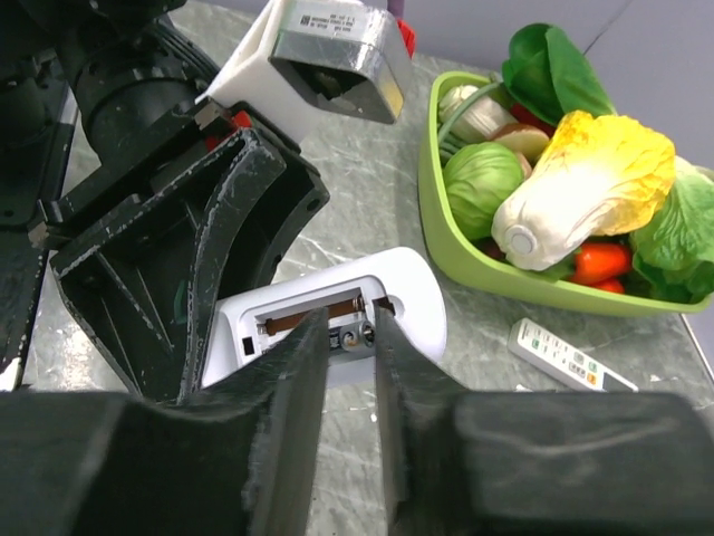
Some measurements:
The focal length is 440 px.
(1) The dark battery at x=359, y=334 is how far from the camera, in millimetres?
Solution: 156
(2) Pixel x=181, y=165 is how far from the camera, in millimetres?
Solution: 163
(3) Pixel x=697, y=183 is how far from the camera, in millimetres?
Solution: 466
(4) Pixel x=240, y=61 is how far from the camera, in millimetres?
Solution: 152
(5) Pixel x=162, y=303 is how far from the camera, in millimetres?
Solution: 172
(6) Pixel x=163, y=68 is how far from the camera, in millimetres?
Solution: 185
